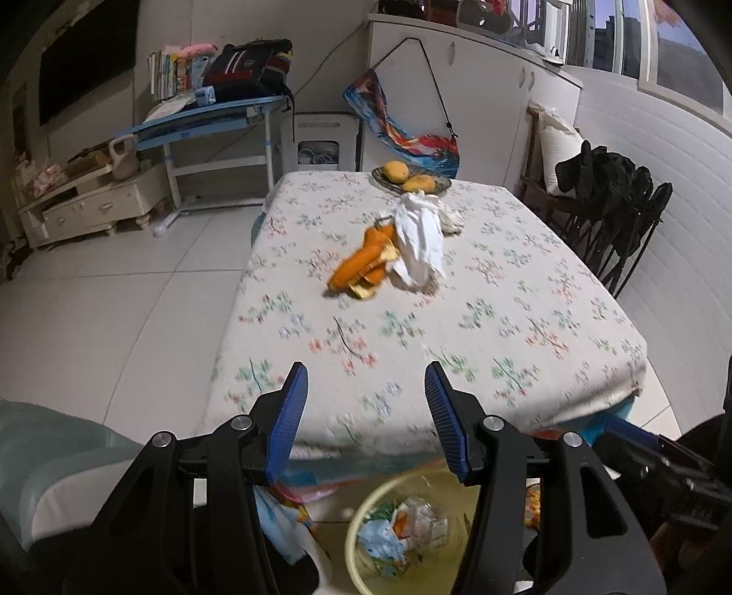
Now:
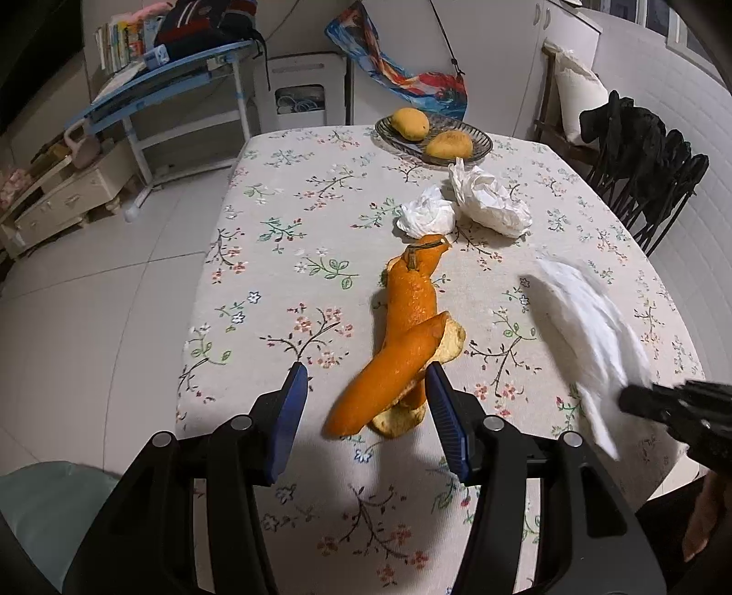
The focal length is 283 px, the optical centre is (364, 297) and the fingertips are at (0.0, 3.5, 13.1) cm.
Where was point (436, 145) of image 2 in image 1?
[409, 184]
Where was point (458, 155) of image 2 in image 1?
[420, 189]
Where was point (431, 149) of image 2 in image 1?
[405, 187]
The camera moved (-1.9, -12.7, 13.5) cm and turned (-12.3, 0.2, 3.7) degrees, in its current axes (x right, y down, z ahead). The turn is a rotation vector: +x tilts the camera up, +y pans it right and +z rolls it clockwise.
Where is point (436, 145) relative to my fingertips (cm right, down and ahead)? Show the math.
Match in image 1: (409, 184)
Lens distortion: too large to triangulate
Depth by eye ≈ 27.5 cm
Right of the camera ≈ 8.0 cm
Down from the camera ≈ -16.9 cm
From the fingertips = (right, down, depth) − fingertips = (8.0, -16.9, 27.5) − (0.0, 3.5, 13.1) = (8.0, -20.4, 14.4) cm
Would closing now pinch that exact spot? no
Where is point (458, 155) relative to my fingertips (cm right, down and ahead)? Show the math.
Match in image 1: (420, 189)
Lens distortion: too large to triangulate
Depth by eye ≈ 27.2 cm
Right of the camera ≈ 10.4 cm
Down from the camera ≈ -15.6 cm
From the fingertips = (right, down, depth) − fingertips = (10.4, -15.6, 27.2) − (0.0, 3.5, 13.1) = (10.4, -19.1, 14.1) cm
Would closing now pinch that exact spot? no
